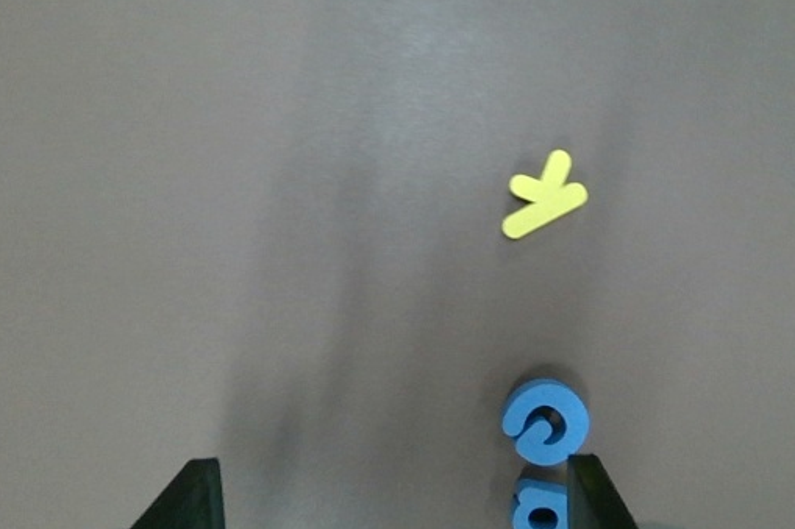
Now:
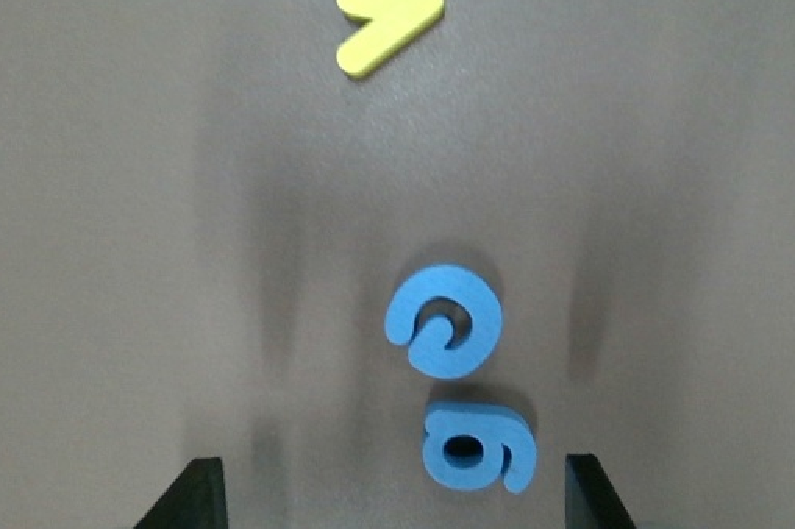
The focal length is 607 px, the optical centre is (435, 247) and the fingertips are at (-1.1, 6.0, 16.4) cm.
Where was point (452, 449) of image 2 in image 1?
[534, 516]
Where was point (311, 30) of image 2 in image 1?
[485, 200]
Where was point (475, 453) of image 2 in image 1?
[550, 521]
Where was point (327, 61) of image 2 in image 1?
[492, 223]
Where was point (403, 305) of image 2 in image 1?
[520, 407]
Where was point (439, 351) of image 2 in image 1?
[539, 445]
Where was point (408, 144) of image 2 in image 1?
[541, 290]
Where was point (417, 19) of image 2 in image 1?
[565, 207]
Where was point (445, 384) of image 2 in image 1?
[537, 468]
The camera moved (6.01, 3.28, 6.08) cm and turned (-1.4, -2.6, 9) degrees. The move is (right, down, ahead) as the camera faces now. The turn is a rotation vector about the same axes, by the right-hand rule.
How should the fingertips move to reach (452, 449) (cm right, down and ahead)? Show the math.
Match in image 1: (534, 516)
Lens distortion: small
Corrected for the turn = (534, 516) rotated by (1.4, 2.6, -9) degrees = (601, 480)
Shift in x = 601 - 452 = 149 px
Pixels from centre = 601 - 435 = 166 px
Depth = (focal length * move right - pixels from centre * move ahead) / shift = (607 * 6.01 - 166 * 6.08) / 149 = (3648.07 - 1009.28) / 149 = 2638.79 / 149 = 17.7 cm
Right of the camera = (x - centre x) * depth / focal length = (452 - 435) * 17.7 / 607 = 0.5 cm
Down from the camera = (y - centre y) * depth / focal length = (449 - 247) * 17.7 / 607 = 5.9 cm
From the fingertips = (right, down, depth) - fingertips = (0.5, 5.9, 17.7) - (-1.1, 6.0, 16.4) = (1.6, -0.1, 1.3) cm
Would the fingertips close on that exact spot? maybe
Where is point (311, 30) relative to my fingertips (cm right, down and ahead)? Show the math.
Match in image 1: (485, 200)
Lens distortion: small
Corrected for the turn = (485, 200) rotated by (1.4, 2.6, -9) degrees = (504, 175)
Shift in x = 504 - 311 = 193 px
Pixels from centre = 504 - 435 = 69 px
Depth = (focal length * move right - pixels from centre * move ahead) / shift = (607 * 6.01 - 69 * 6.08) / 193 = (3648.07 - 419.52) / 193 = 3228.55 / 193 = 16.7 cm
Right of the camera = (x - centre x) * depth / focal length = (311 - 435) * 16.7 / 607 = -3.4 cm
Down from the camera = (y - centre y) * depth / focal length = (30 - 247) * 16.7 / 607 = -6.0 cm
From the fingertips = (right, down, depth) - fingertips = (-3.4, -6.0, 16.7) - (-1.1, 6.0, 16.4) = (-2.3, -12.0, 0.3) cm
Would the fingertips close on that exact spot? no
